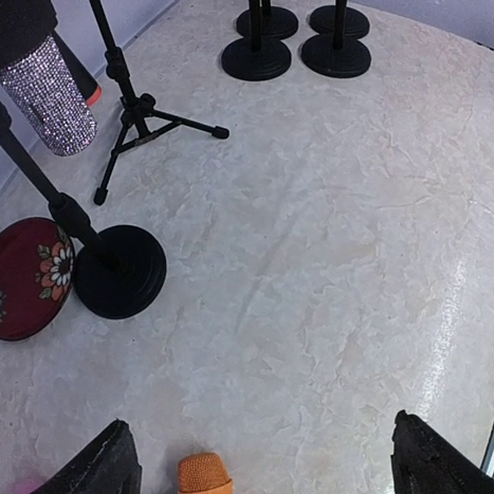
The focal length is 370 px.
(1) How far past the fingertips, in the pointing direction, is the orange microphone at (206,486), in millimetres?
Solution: Estimated 96 millimetres.
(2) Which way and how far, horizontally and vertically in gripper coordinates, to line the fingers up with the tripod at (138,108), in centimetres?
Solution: Move the gripper 15.3 centimetres left and 6.3 centimetres up.
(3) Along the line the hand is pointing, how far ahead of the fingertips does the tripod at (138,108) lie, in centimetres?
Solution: Close to 40.5 centimetres.
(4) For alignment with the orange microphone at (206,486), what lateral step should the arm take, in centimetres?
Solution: That's 4.6 centimetres left.
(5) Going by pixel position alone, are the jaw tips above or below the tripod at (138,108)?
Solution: The jaw tips appear below the tripod at (138,108) in the frame.
